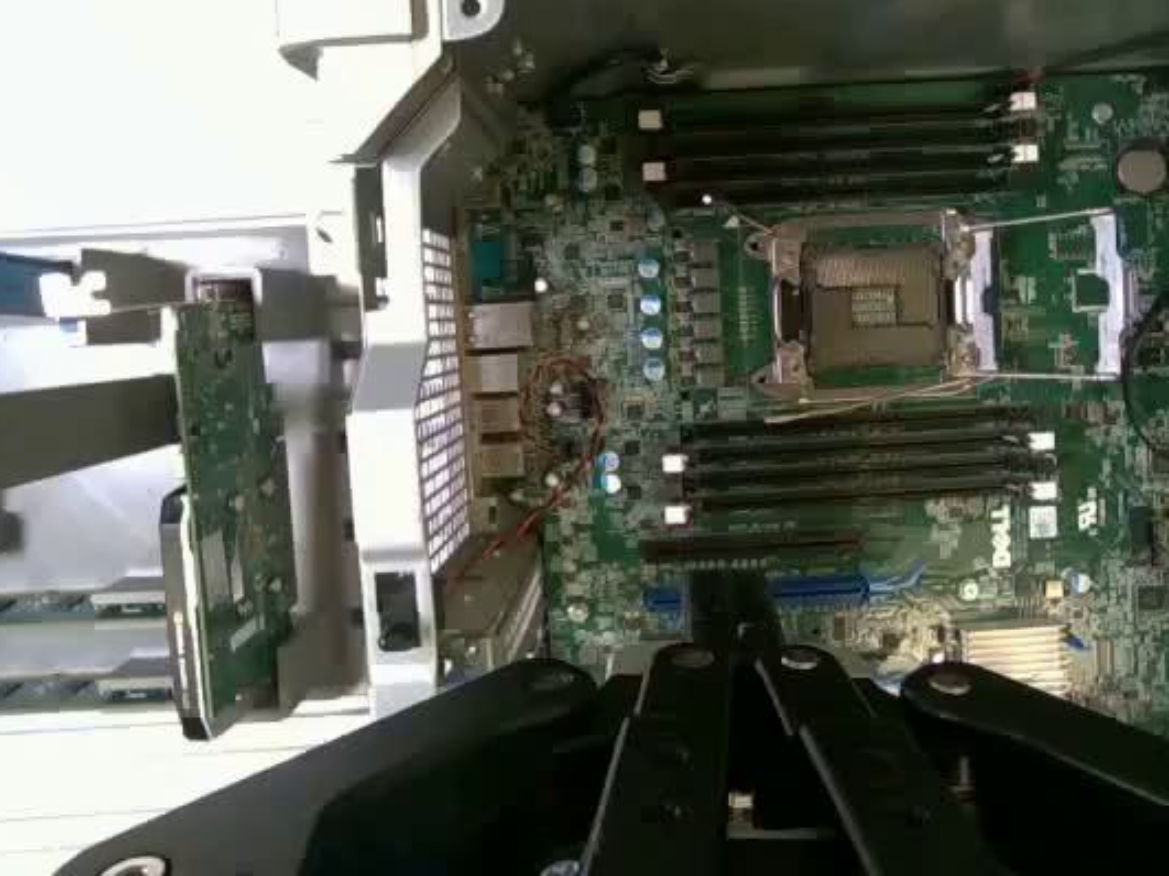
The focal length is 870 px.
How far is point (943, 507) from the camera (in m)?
0.367
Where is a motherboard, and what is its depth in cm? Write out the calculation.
Position in the image: (798, 331)
Edge pixels: (830, 87), (842, 649)
Size in the image = sqrt((842 - 830)^2 + (649 - 87)^2) = 562 px
Physical size: about 23.6 cm
Distance from the camera = focal length * physical size / size in the image = 870 * 23.6 / 562 = 36.5 cm
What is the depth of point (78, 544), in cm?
36.8
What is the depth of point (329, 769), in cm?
8.4
